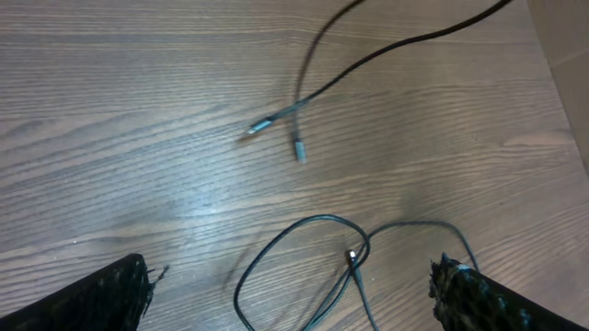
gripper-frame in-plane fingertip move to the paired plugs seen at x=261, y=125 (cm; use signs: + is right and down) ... (-4.3, 4.9)
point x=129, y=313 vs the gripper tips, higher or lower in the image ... lower
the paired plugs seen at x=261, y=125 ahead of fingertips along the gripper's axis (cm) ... 29.2
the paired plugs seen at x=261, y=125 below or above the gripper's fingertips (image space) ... above
